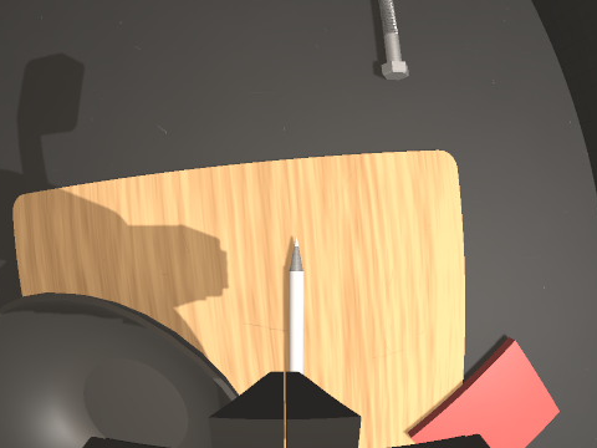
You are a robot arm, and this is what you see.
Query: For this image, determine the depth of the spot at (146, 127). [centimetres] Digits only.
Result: 21.3
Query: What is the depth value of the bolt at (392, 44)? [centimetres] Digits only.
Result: 20.7
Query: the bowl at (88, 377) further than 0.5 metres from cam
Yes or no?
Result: No
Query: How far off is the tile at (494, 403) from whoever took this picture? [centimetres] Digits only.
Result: 21.9
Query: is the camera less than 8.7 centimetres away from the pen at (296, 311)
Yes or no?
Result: No
